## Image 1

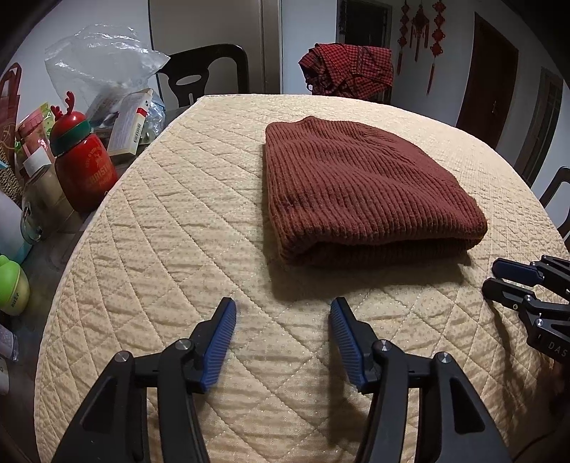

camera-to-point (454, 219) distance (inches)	4.5
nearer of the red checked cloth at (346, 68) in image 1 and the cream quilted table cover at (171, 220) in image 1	cream quilted table cover
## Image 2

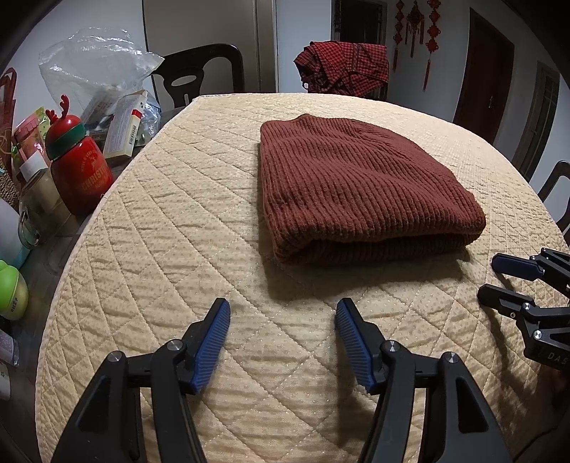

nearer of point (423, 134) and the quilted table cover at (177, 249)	quilted table cover at (177, 249)
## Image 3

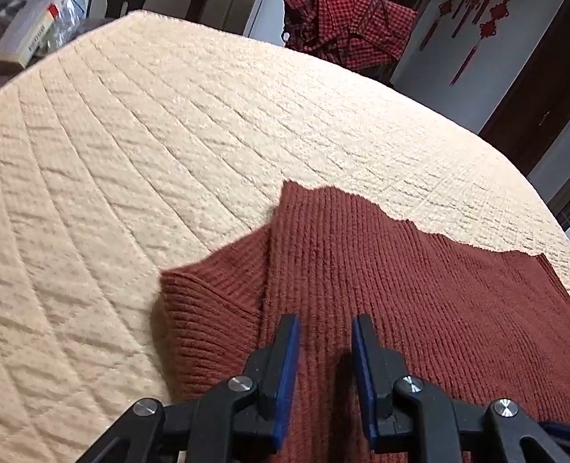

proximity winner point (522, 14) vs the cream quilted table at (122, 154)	cream quilted table at (122, 154)
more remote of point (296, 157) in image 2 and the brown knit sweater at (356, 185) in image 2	point (296, 157) in image 2
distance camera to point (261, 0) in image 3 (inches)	42.7
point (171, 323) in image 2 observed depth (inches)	4.5
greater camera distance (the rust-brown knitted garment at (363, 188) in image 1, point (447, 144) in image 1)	point (447, 144) in image 1
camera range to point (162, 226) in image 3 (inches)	6.3
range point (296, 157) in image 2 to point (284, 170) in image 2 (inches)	0.8
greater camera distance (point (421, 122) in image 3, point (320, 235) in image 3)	point (421, 122) in image 3
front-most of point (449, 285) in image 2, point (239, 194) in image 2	point (449, 285) in image 2
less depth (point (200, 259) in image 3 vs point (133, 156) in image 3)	point (200, 259) in image 3
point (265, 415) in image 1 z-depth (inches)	3.3
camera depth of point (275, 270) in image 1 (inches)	5.5
